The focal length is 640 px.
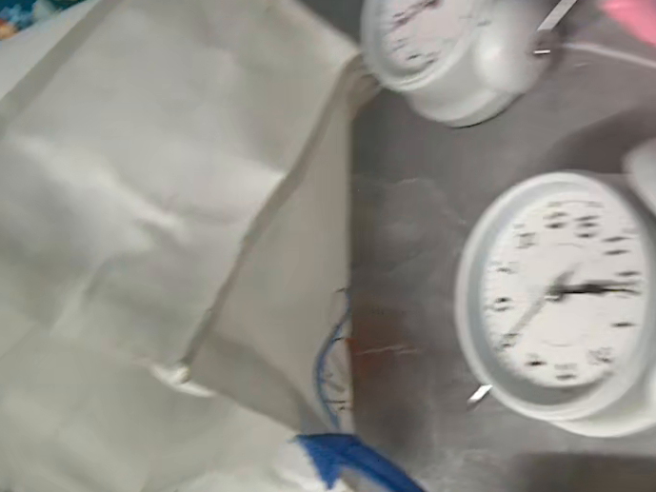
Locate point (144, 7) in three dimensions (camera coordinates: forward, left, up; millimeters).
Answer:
(336, 92, 113)

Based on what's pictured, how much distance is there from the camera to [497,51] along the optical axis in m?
0.337

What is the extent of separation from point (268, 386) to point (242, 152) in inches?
4.14

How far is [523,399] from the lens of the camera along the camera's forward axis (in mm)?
270

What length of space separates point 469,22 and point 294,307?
0.551 feet

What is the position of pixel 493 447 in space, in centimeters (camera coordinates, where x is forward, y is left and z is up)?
(33.7, -9.1, -10.2)

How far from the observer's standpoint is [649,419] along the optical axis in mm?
244

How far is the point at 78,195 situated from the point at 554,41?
0.253m

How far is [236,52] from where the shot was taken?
13.35 inches

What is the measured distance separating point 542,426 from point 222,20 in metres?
0.256

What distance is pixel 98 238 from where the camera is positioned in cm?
28.9

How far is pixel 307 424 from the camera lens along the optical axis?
30.5cm

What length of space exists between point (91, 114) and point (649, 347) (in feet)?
0.856

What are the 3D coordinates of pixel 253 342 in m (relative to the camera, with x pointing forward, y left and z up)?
(0.292, 0.032, -0.041)

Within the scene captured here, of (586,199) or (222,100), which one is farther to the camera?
(222,100)

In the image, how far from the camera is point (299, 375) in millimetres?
311

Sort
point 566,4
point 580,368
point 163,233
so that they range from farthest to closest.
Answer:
point 566,4
point 163,233
point 580,368

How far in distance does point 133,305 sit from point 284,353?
0.072 m

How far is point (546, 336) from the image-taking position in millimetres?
268

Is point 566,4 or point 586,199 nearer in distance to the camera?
point 586,199

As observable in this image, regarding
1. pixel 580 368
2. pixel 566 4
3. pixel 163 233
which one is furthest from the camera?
pixel 566 4

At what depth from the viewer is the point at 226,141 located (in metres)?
0.316

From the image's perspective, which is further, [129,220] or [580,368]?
[129,220]
